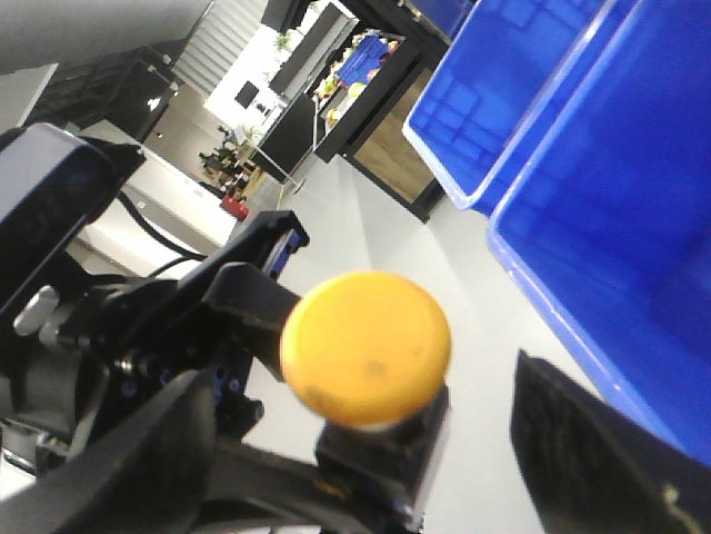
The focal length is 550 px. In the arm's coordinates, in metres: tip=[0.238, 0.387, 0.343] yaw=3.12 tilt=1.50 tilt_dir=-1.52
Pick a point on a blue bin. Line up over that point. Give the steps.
Blue bin: pixel (601, 227)
Where the gripper would land: (366, 404)
Gap right in the picture ≈ 0.059 m
Gap up in the picture ≈ 0.323 m
Picture right, in the arm's axes = (cos(yaw), sin(yaw)) = (cos(3.12), sin(3.12)) = (-1.000, 0.022)
Picture up, in the arm's axes = (-sin(yaw), cos(yaw)) = (-0.022, -1.000)
Move = gap right × picture right + gap up × picture up = 0.059 × (-1.000, 0.022) + 0.323 × (-0.022, -1.000) = (-0.066, -0.322) m
Target = tip + move = (0.238, 0.387) + (-0.066, -0.322) = (0.172, 0.065) m
Length of the move = √((-0.066)² + (-0.322)²) = 0.329 m
Lined up to begin with (within 0.02 m)? 0.329 ≥ 0.02, so no
